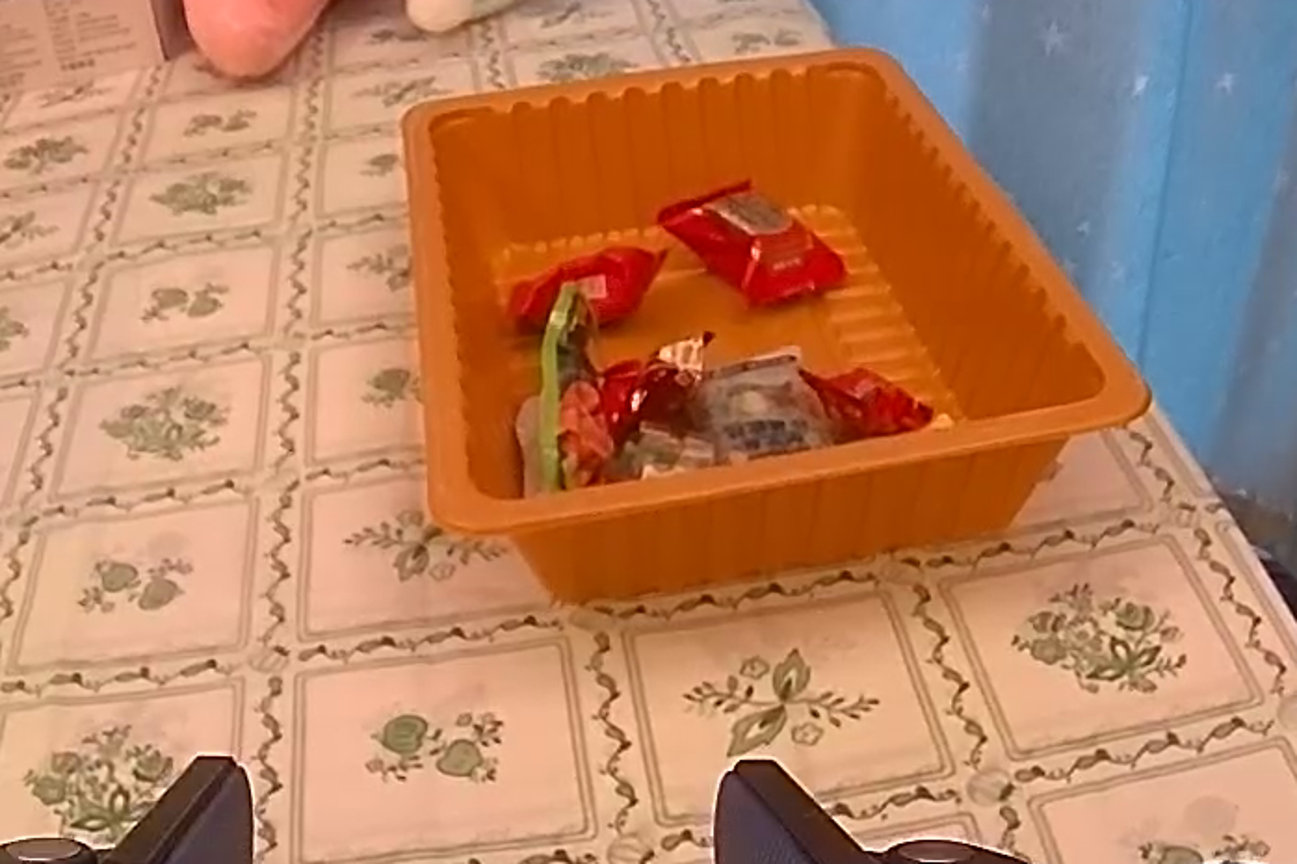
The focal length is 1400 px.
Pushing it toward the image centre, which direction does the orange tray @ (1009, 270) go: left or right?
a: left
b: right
a
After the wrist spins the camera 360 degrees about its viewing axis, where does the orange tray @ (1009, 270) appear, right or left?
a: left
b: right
b
